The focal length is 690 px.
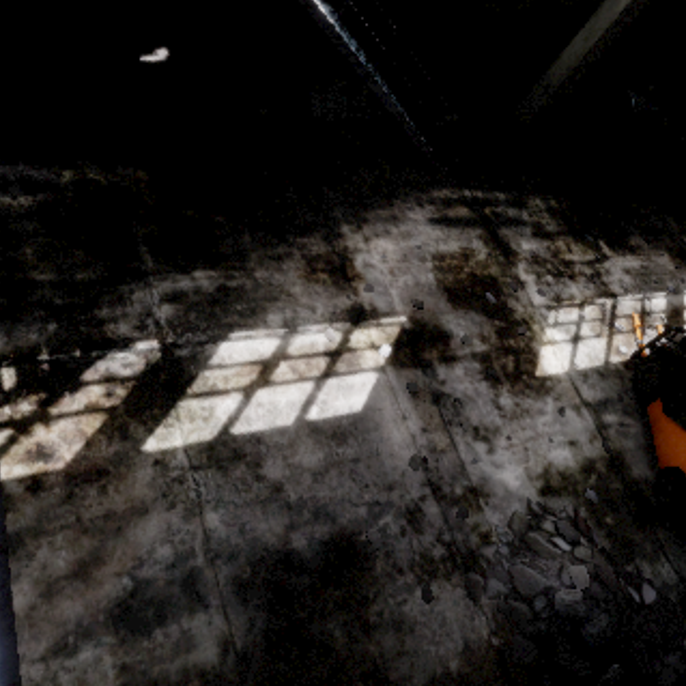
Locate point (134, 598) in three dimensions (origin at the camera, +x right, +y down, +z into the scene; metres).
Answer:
(-1.75, 2.14, 6.56)

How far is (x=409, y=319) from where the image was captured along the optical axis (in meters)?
9.69

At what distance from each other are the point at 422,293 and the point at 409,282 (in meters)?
0.25

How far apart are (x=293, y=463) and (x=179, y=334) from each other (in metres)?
1.92

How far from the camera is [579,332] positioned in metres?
11.2

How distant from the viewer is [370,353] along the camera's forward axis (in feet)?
29.8

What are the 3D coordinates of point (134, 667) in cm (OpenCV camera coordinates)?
(-166, 260, 631)

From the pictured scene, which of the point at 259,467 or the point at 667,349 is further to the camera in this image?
the point at 667,349

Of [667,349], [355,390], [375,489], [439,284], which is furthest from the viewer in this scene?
[667,349]

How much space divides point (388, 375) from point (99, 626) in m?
4.18

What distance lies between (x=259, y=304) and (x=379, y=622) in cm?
380

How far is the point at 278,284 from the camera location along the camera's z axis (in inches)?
354

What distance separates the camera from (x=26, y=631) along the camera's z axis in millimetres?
6126

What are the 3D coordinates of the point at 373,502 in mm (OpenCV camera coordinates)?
(385, 1710, 8017)

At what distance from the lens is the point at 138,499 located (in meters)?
6.97

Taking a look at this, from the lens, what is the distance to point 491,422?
937cm

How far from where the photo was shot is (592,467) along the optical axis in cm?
976

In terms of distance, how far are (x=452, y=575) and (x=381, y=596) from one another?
3.08 feet

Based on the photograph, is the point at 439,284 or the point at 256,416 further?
the point at 439,284

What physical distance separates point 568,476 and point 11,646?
865 centimetres

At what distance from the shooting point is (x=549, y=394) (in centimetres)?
1015

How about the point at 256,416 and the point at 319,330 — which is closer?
the point at 256,416

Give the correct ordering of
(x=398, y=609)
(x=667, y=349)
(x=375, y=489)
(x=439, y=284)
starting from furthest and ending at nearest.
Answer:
(x=667, y=349) → (x=439, y=284) → (x=375, y=489) → (x=398, y=609)
